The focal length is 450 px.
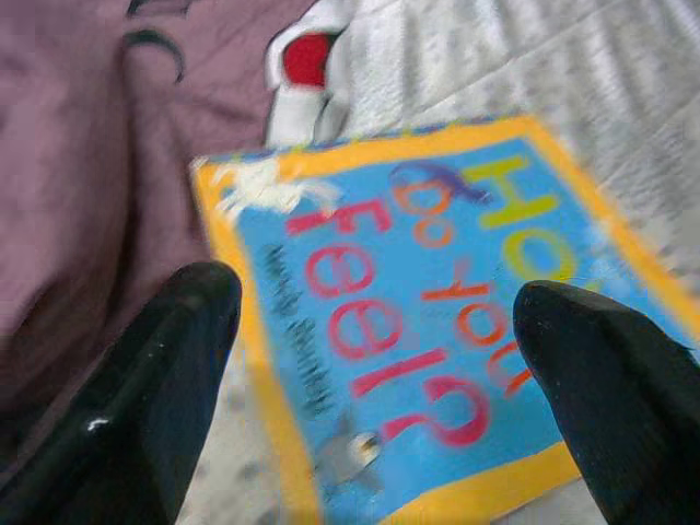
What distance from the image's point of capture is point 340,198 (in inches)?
7.04

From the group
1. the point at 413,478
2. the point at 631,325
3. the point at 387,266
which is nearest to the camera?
the point at 631,325

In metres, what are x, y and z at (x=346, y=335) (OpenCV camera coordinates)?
(-0.002, 0.025, 0.148)

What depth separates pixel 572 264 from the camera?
0.178 meters

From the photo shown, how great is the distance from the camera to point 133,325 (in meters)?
0.070

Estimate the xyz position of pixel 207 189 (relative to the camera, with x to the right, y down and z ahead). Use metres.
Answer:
(-0.056, -0.027, 0.171)

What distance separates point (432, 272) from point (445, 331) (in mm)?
24

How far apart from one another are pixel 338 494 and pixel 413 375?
4.2 cm

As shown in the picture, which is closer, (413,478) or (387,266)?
(413,478)

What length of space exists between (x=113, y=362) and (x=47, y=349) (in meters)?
0.081

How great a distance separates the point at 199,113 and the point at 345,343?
115 millimetres

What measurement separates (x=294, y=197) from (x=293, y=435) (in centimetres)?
8.9

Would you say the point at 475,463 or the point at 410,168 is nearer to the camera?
the point at 475,463

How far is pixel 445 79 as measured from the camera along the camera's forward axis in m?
0.241

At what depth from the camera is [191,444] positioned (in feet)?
0.255

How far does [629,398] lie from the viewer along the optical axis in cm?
6.5

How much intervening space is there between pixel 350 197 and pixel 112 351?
12.6 cm

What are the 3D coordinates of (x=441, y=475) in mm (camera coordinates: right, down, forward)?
(26, 62, 129)

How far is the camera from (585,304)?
0.078 meters

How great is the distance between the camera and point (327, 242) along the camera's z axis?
0.548 feet

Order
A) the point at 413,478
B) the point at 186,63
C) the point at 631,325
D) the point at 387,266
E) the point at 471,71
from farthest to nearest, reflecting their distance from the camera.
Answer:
the point at 471,71 → the point at 186,63 → the point at 387,266 → the point at 413,478 → the point at 631,325

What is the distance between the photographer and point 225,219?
166 millimetres

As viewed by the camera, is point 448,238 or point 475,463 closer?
point 475,463
